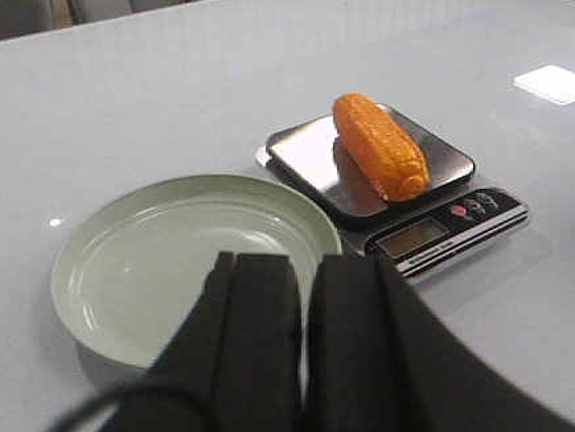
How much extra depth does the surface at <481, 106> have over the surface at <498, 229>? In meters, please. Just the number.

0.198

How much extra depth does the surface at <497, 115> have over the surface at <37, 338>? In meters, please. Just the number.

0.229

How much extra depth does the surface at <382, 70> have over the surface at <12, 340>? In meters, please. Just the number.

0.318

